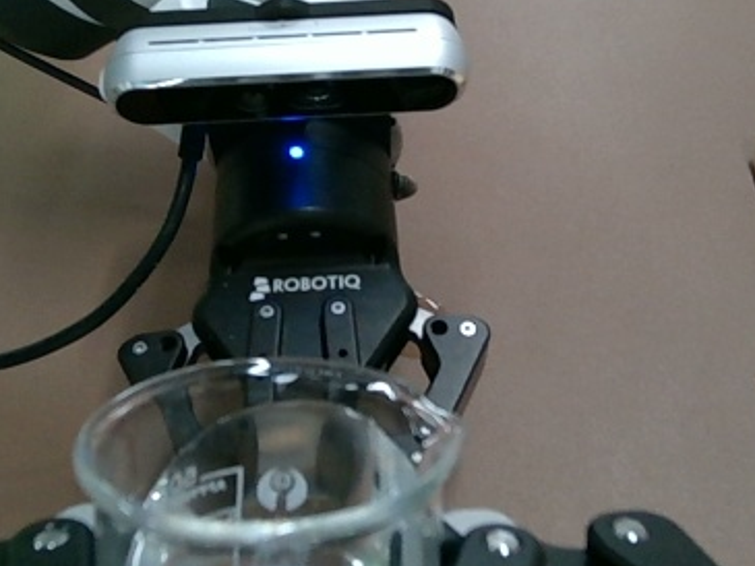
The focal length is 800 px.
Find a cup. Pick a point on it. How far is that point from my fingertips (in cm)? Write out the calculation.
Where the fingertips would meet: pixel (300, 470), depth ≈ 16.4 cm
Cup: pixel (261, 490), depth ≈ 13.5 cm
Ahead = object depth - fingertip depth = 13.5 - 16.4 = -2.9 cm
Right of the fingertips ≈ -0.5 cm
Down from the fingertips ≈ -0.7 cm
Straight-line distance = sqrt(ahead^2 + right^2 + down^2) = sqrt((-2.9)^2 + (-0.5)^2 + (-0.7)^2) = 3.0 cm
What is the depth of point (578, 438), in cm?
32.4
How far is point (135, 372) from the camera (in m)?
0.244
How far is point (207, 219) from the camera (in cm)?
43.1
